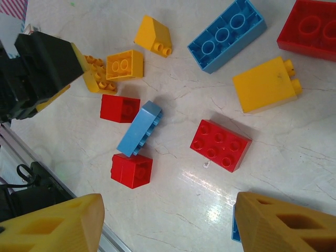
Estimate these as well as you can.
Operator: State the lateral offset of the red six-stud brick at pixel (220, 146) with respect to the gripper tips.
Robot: Right 49 millimetres.
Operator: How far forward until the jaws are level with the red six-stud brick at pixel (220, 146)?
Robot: About 95 millimetres.
